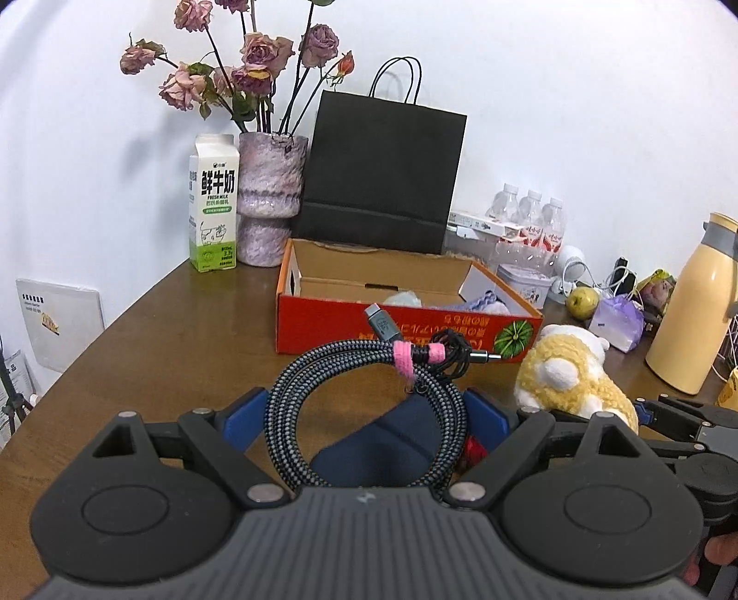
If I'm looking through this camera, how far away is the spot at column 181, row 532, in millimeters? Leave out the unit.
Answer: 43
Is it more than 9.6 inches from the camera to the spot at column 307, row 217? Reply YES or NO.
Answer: YES
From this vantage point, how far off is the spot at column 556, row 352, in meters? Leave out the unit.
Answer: 0.198
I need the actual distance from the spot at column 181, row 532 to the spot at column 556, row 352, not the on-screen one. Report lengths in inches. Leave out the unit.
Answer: 8.6
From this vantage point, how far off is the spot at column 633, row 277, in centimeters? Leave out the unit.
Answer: 70.4
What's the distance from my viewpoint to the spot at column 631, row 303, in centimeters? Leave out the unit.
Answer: 55.5
